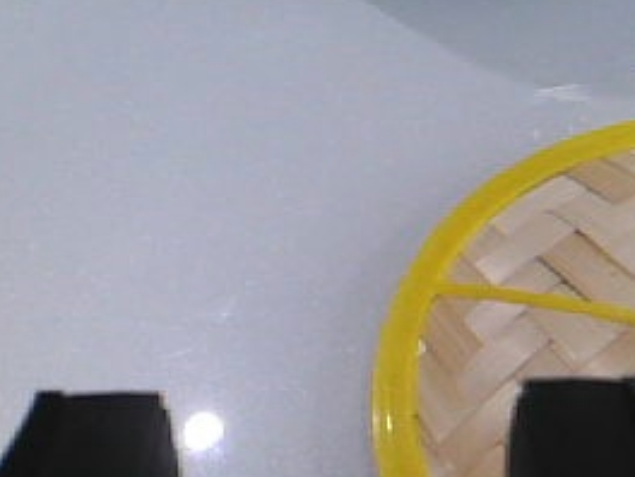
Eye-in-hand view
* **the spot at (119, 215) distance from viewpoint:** 470 mm
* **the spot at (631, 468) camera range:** 93 mm
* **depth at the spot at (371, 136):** 476 mm
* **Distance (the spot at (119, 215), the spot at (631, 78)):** 212 mm
